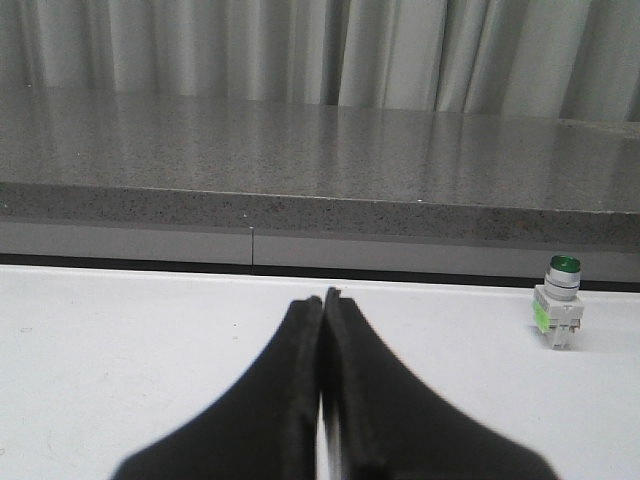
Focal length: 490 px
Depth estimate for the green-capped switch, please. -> 43.1 centimeters
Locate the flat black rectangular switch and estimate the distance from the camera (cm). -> No flat black rectangular switch in this image
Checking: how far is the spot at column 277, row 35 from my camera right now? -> 107.1 centimeters
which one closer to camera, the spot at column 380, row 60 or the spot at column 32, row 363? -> The spot at column 32, row 363
